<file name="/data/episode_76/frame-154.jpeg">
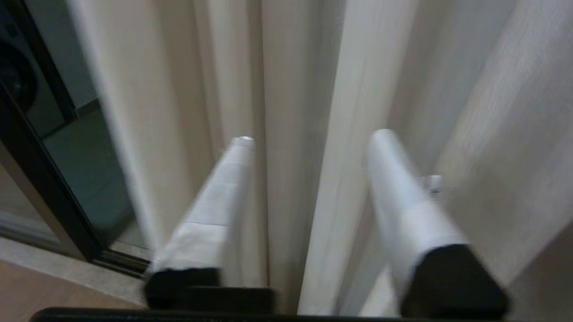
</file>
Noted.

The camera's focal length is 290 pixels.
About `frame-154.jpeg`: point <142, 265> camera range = 1195 mm
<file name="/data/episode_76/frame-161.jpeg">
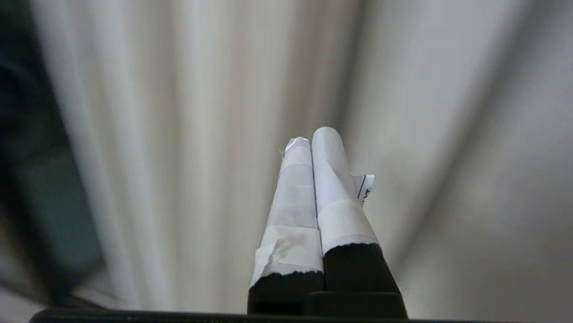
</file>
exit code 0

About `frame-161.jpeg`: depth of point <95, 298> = 1263 mm
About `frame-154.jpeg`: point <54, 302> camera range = 1058 mm
